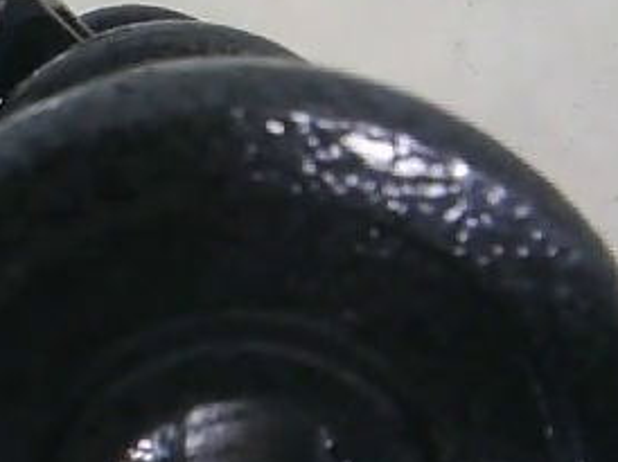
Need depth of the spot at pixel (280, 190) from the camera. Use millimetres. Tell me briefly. In this image, the depth of the spot at pixel (280, 190) is roughly 91 millimetres.
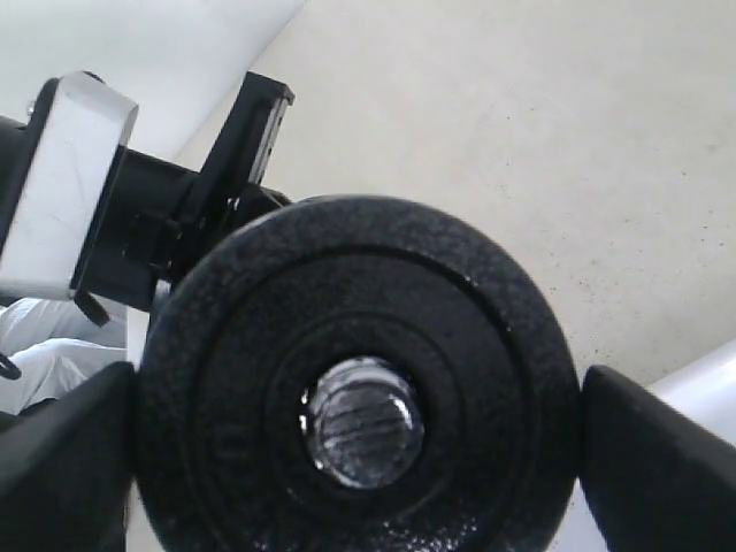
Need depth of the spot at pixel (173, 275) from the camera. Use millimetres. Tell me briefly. In this image, the depth of the spot at pixel (173, 275) is roughly 230 millimetres.
